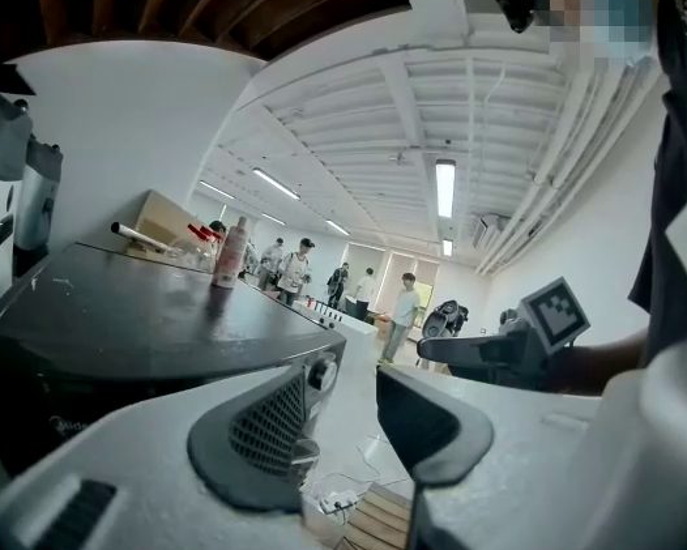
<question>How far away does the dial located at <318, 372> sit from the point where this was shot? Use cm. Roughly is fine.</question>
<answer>Approx. 36 centimeters</answer>
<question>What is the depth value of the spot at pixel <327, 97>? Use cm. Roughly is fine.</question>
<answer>Approx. 162 centimeters</answer>
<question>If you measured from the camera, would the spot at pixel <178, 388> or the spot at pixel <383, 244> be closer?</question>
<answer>The spot at pixel <178, 388></answer>
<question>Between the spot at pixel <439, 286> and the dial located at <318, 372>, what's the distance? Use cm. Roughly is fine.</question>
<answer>Approx. 454 centimeters</answer>
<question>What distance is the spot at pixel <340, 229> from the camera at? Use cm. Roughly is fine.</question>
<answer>Approx. 460 centimeters</answer>
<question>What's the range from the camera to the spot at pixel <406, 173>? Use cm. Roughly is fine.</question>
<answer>Approx. 258 centimeters</answer>
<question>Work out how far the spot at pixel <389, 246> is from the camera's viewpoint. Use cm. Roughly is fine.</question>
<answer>Approx. 465 centimeters</answer>
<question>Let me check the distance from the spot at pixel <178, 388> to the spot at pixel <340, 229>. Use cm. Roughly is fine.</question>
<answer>Approx. 461 centimeters</answer>
